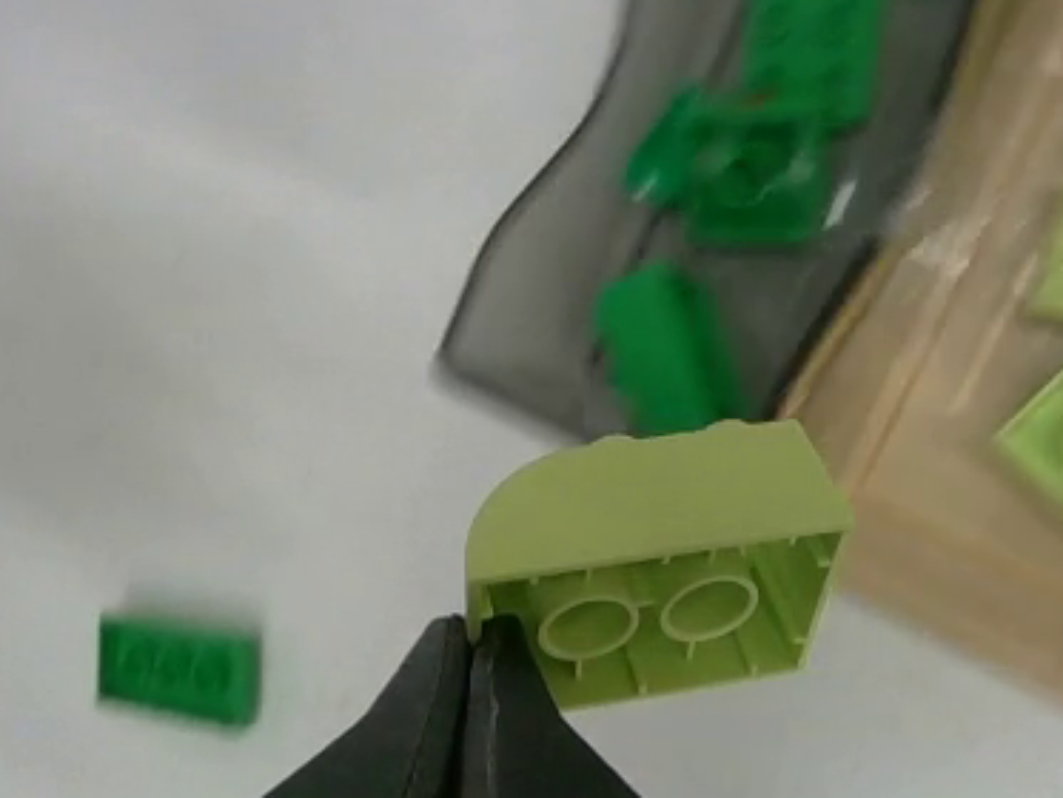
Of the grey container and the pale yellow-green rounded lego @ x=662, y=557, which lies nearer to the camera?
The pale yellow-green rounded lego.
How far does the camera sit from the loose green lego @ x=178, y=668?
15.1 in.
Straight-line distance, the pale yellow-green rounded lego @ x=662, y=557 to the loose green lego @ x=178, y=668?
11.3 in.
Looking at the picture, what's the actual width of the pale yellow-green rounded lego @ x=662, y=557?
1.8 in.
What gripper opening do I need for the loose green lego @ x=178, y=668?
1.2 in.
